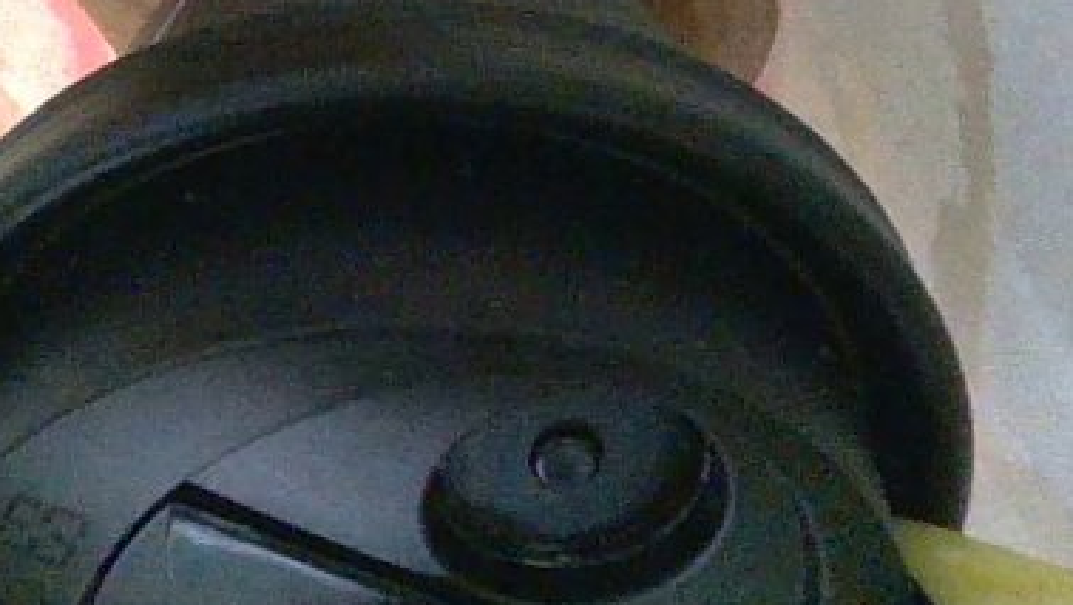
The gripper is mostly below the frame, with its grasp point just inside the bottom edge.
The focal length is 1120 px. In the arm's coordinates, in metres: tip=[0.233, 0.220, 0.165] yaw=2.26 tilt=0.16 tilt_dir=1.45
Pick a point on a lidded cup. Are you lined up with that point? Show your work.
Lidded cup: at (404, 558)
Going straight down, the gripper lands at: (407, 583)
Offset right in the image ≈ -0.002 m
Offset up in the image ≈ 0.017 m
Image right, in the arm's axes = (cos(yaw), sin(yaw)) = (cos(2.26), sin(2.26)) = (-0.636, 0.772)
Image up, in the arm's axes = (-sin(yaw), cos(yaw)) = (-0.772, -0.636)
Move = offset right × image right + offset up × image up = -0.002 × (-0.636, 0.772) + 0.017 × (-0.772, -0.636) = (-0.012, -0.012) m
New position = tip + move = (0.233, 0.220) + (-0.012, -0.012) = (0.221, 0.208) m
Length of the move = √((-0.012)² + (-0.012)²) = 0.017 m
Lined up (within 0.02 m)? 0.017 < 0.02, so yes
